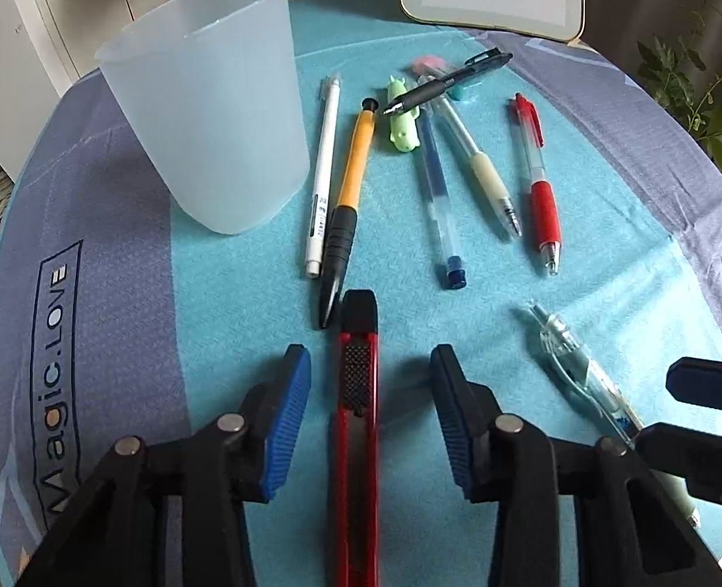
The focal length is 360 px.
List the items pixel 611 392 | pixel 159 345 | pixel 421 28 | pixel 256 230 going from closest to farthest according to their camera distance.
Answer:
pixel 611 392, pixel 159 345, pixel 256 230, pixel 421 28

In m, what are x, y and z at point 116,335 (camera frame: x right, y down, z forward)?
(-0.111, 0.021, 0.134)

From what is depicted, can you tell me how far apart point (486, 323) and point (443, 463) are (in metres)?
0.056

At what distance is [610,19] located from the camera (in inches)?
18.71

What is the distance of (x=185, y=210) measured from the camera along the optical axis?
15.3 cm

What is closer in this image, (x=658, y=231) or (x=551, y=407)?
(x=551, y=407)

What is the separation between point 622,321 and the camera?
4.99 inches

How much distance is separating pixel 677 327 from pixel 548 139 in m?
0.132

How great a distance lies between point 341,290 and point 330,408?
4.7cm

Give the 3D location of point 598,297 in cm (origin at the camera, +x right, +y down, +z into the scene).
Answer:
(10.4, 0.4, 13.3)

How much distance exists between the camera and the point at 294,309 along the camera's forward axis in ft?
0.456

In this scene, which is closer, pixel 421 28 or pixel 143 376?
pixel 143 376

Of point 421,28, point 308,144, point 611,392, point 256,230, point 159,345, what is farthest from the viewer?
point 421,28

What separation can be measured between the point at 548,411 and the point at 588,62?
1.049 ft

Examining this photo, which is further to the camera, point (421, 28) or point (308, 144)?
point (421, 28)

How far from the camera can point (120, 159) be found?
18.8cm

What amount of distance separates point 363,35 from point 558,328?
270mm

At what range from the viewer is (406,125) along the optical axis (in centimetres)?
17.0

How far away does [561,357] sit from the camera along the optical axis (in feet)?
0.396

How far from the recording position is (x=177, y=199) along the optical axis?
146 mm

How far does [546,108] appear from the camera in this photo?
19.6 centimetres

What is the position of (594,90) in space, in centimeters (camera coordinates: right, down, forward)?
(19.1, -16.2, 21.1)

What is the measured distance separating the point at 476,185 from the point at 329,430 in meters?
0.130
